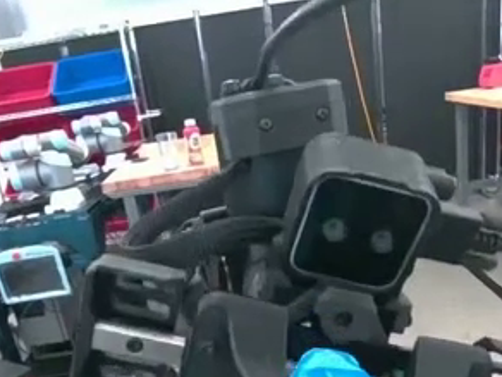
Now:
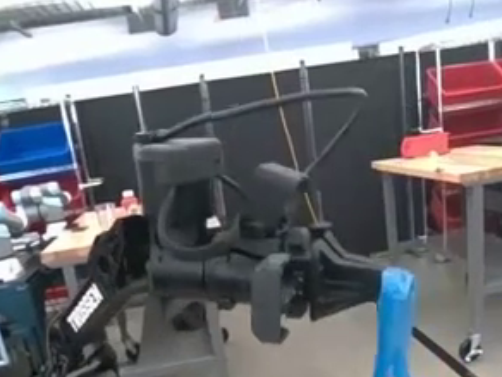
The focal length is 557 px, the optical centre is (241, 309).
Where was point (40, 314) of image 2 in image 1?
[100, 245]
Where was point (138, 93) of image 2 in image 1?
[198, 18]
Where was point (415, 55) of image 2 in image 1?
out of view
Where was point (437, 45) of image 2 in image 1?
out of view
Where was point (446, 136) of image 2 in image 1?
out of view
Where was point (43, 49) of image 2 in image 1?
out of view
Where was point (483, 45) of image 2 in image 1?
out of view
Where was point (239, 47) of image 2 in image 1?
out of view
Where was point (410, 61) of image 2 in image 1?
out of view
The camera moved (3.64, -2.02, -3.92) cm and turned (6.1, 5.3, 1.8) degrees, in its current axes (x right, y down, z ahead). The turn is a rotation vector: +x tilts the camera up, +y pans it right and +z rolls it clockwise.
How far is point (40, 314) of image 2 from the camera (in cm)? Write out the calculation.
In image 1: (100, 245)
Lens distortion: small
With the camera's turn undone = (100, 245) rotated by (-6.1, -5.3, -1.8) degrees = (44, 309)
Disparity in y = 309 − 314 = -5 px, too small to triangulate
Depth ≈ 243.5 cm
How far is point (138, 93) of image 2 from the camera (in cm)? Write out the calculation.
In image 1: (198, 18)
Lens distortion: small
With the camera's turn undone = (198, 18) rotated by (-6.1, -5.3, -1.8) degrees = (141, 89)
Disparity in y = 89 − 93 = -4 px, too small to triangulate
Depth ≈ 465.3 cm
